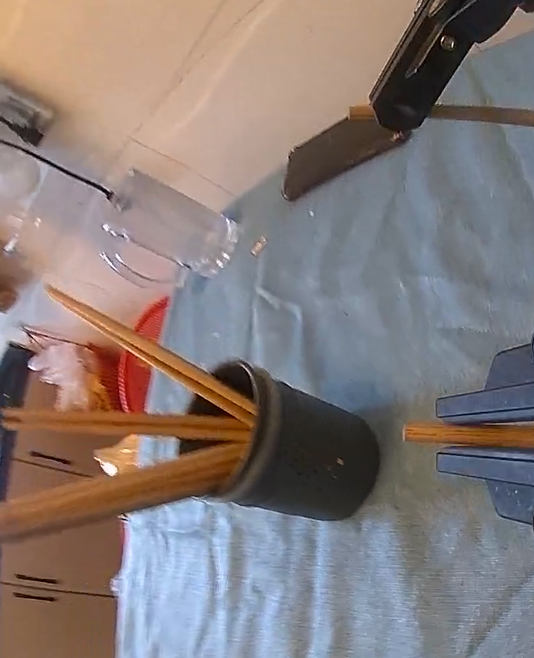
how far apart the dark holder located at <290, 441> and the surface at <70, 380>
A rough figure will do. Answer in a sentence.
Going straight from the dark holder located at <290, 441> to the surface at <70, 380> covers 113 cm.
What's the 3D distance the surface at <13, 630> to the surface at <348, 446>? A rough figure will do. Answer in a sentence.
The distance separating the surface at <13, 630> and the surface at <348, 446> is roughly 135 cm.
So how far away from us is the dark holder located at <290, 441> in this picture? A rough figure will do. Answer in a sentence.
From where the picture was taken, the dark holder located at <290, 441> is about 25 cm away.
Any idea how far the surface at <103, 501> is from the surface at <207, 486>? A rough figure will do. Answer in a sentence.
The vector from the surface at <103, 501> to the surface at <207, 486> has a length of 6 cm.
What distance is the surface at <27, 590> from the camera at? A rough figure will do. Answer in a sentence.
The z-distance from the camera to the surface at <27, 590> is 113 cm.
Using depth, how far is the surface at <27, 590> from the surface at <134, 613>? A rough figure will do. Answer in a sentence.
distance from the surface at <27, 590> to the surface at <134, 613> is roughly 97 cm
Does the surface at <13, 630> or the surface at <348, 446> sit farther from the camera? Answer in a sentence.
When the surface at <13, 630> and the surface at <348, 446> are compared by camera distance, the farther is the surface at <13, 630>.
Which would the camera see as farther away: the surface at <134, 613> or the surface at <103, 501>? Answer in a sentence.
Looking at the surface at <134, 613> and the surface at <103, 501>, the one further back is the surface at <134, 613>.
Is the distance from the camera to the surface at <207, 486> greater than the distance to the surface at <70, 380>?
no
